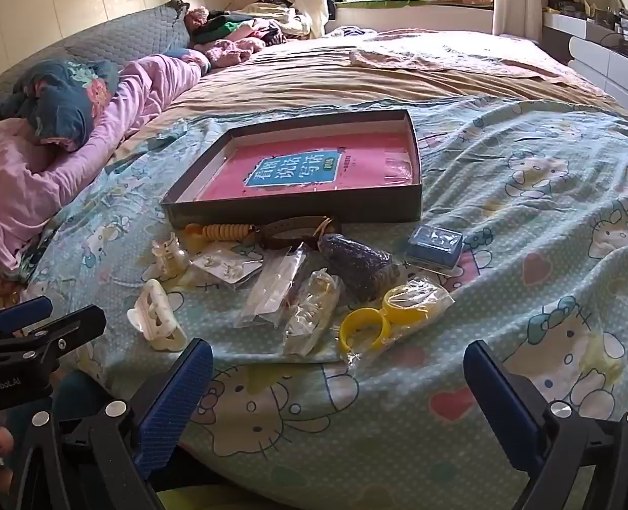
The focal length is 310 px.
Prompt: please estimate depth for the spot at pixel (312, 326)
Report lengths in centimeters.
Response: 20.5

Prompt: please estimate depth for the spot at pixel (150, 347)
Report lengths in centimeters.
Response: 24.8

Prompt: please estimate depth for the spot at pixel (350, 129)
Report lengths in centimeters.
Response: 45.8

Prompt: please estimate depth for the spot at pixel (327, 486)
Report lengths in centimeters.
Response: 17.1

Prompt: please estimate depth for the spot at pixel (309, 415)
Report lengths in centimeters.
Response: 18.4

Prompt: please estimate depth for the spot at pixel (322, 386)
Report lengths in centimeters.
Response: 19.1

